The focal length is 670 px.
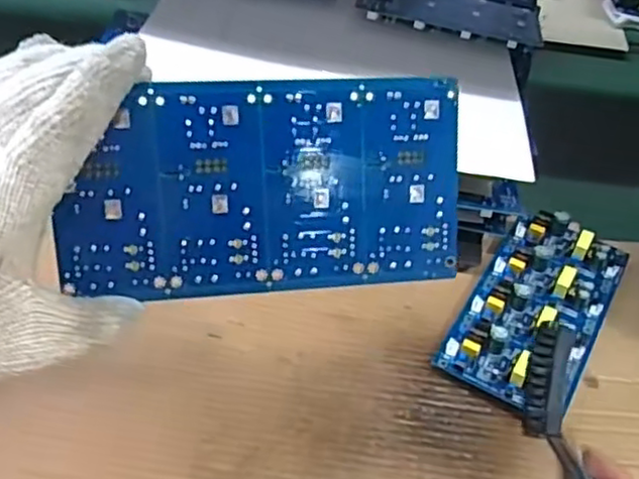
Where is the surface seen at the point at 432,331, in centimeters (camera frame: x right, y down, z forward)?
(9.2, 7.5, 54.5)

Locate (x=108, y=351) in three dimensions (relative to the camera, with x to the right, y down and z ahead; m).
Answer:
(-0.150, 0.080, 0.490)

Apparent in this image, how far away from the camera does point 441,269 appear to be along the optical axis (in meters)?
0.353

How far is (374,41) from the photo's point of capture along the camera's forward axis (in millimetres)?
701

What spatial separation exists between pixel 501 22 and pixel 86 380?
1.767ft

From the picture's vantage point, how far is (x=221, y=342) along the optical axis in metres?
0.520

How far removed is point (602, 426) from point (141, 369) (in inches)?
13.56

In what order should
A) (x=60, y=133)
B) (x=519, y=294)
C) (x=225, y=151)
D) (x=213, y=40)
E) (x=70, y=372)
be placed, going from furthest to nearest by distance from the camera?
(x=213, y=40), (x=519, y=294), (x=70, y=372), (x=225, y=151), (x=60, y=133)

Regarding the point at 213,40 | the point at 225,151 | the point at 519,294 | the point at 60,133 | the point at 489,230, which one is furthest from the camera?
the point at 213,40

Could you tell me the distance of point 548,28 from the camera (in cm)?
93.3

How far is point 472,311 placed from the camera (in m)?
0.544

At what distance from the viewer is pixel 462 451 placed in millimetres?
477

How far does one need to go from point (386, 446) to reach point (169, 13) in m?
0.458

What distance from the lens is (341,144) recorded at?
0.332 metres

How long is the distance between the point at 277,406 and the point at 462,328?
0.518ft

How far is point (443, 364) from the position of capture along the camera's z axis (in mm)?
514

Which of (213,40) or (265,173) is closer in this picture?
(265,173)

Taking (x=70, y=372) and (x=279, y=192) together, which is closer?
(x=279, y=192)

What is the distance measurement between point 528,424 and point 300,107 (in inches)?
9.25

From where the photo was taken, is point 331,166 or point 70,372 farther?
point 70,372

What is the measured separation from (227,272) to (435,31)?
461 millimetres

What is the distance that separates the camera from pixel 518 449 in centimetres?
47.2

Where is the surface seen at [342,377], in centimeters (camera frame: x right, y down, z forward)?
(1.8, 10.6, 51.5)
